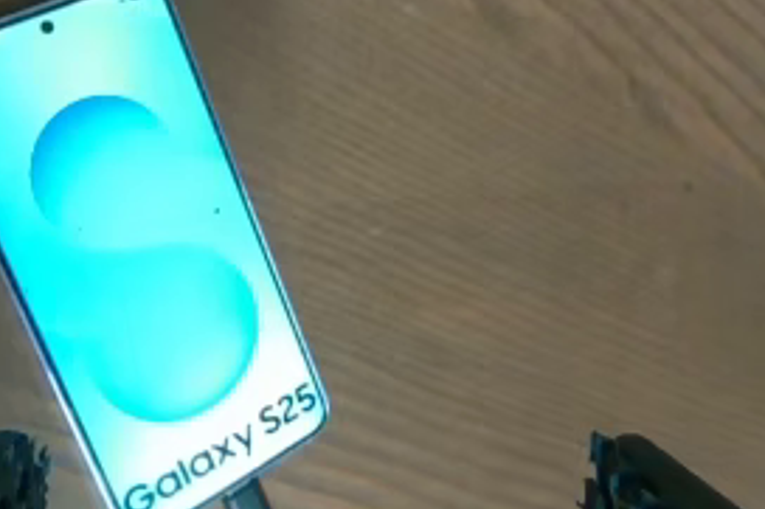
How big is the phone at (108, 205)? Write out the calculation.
Real size ≈ 14.4 cm
Edges: (31, 10), (223, 494)
Apparent size = √((223 - 31)² + (494 - 10)²) = 521 px
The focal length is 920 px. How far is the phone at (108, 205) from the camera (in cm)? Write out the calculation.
Depth = focal length · real size / apparent size = 920 · 14.4 / 521 = 25.4 cm
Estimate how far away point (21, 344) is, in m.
0.24
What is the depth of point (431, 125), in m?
0.31
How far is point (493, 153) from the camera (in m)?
0.32
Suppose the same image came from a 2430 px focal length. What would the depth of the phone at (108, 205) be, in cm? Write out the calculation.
Depth = focal length · real size / apparent size = 2430 · 14.4 / 521 = 67.2 cm
